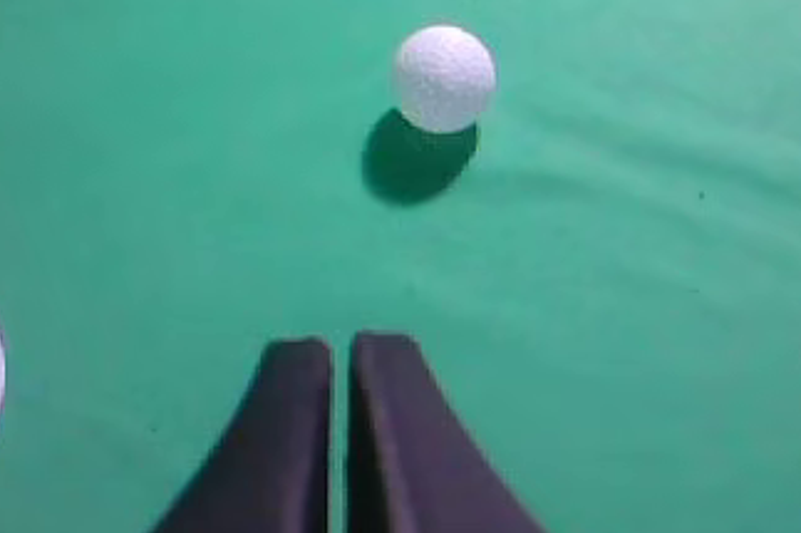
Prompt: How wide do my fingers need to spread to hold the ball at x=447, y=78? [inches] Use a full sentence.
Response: The breadth of the ball at x=447, y=78 is about 1.4 inches.

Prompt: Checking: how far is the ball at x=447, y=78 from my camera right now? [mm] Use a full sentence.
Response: The ball at x=447, y=78 lies at roughly 439 millimetres from the camera.

